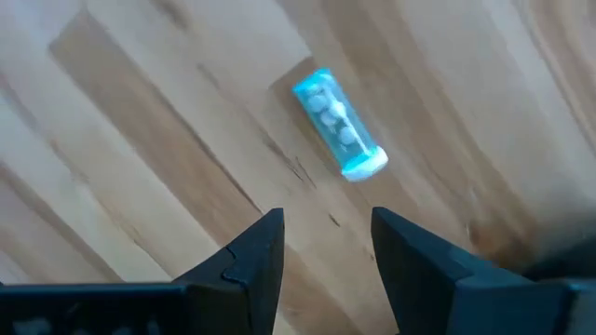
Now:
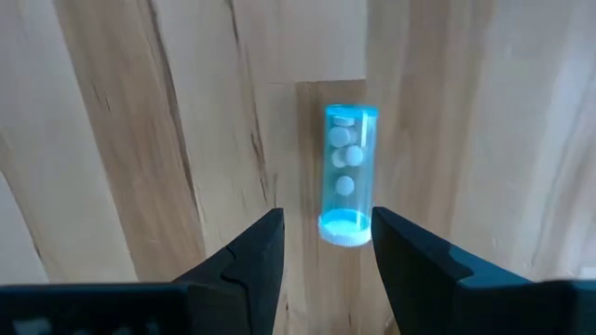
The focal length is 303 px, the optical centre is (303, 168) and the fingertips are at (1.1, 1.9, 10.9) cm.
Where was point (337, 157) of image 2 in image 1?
[326, 118]
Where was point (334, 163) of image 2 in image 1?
[326, 123]
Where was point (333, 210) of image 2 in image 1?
[349, 161]
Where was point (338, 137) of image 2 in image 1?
[316, 104]
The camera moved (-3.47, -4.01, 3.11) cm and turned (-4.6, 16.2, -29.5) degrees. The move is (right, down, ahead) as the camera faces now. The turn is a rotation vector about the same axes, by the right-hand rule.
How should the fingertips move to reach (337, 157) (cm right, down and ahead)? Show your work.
Same point in image 1: (326, 118)
Lens distortion: small
Without the rotation = (326, 118) rotated by (4.6, -16.2, 29.5) degrees = (272, 90)
Disparity in y = 90 - 157 = -67 px
Pixels from centre = 90 - 168 = -78 px
Depth = (focal length * move down - pixels from centre * move ahead) / disparity = (303 * (-4.01) - (-78) * 3.11) / (-67) = (-1215.03 - (-242.58)) / (-67) = -972.45 / (-67) = 14.5 cm
Right of the camera = (x - centre x) * depth / focal length = (337 - 303) * 14.5 / 303 = 1.6 cm
Down from the camera = (y - centre y) * depth / focal length = (157 - 168) * 14.5 / 303 = -0.5 cm
From the fingertips = (right, down, depth) - fingertips = (1.6, -0.5, 14.5) - (1.1, 1.9, 10.9) = (0.5, -2.4, 3.6) cm
Is that point where the fingertips would close? no
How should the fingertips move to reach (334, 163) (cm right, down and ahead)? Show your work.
Same point in image 1: (326, 123)
Lens distortion: small
Without the rotation = (326, 123) rotated by (4.6, -16.2, 29.5) degrees = (269, 94)
Disparity in y = 94 - 163 = -69 px
Pixels from centre = 94 - 168 = -74 px
Depth = (focal length * move down - pixels from centre * move ahead) / disparity = (303 * (-4.01) - (-74) * 3.11) / (-69) = (-1215.03 - (-230.14)) / (-69) = -984.89 / (-69) = 14.3 cm
Right of the camera = (x - centre x) * depth / focal length = (334 - 303) * 14.3 / 303 = 1.5 cm
Down from the camera = (y - centre y) * depth / focal length = (163 - 168) * 14.3 / 303 = -0.2 cm
From the fingertips = (right, down, depth) - fingertips = (1.5, -0.2, 14.3) - (1.1, 1.9, 10.9) = (0.4, -2.1, 3.4) cm
Is that point where the fingertips would close? no
